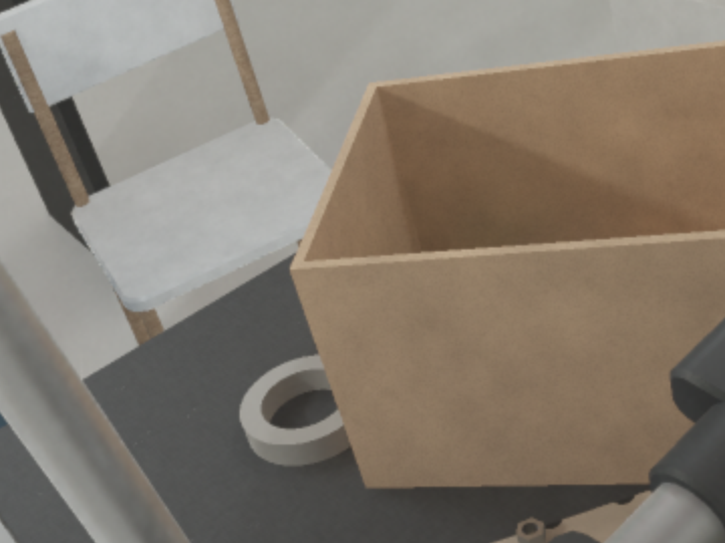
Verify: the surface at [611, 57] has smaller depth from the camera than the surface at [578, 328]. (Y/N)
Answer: N
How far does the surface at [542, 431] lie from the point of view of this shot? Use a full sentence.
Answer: The distance from the camera to the surface at [542, 431] comes out to 1032 millimetres.
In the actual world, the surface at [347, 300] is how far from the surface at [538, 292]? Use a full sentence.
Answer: Measured in 3D, the distance from the surface at [347, 300] to the surface at [538, 292] is 137 millimetres.
